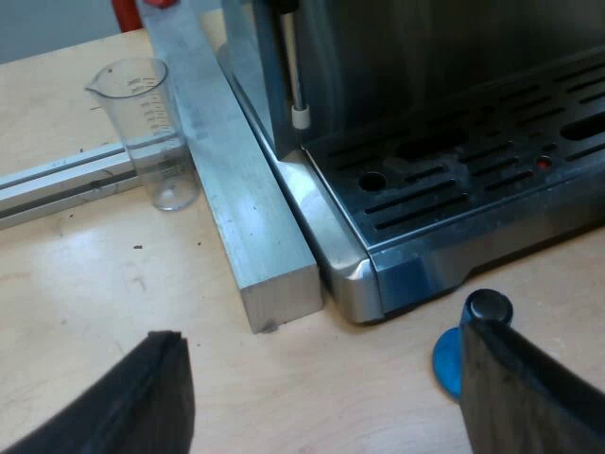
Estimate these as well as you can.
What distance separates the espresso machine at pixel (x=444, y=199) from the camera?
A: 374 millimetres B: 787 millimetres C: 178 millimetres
A: 374 millimetres

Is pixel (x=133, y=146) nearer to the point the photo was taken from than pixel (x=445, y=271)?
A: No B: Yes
A: No

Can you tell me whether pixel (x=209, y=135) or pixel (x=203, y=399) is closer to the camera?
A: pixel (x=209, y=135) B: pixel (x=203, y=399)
B: pixel (x=203, y=399)

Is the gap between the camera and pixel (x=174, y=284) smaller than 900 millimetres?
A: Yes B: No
A: Yes

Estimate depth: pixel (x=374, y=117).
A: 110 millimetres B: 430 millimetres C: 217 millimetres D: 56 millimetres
B: 430 millimetres

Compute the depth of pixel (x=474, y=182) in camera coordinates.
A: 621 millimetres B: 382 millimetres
B: 382 millimetres

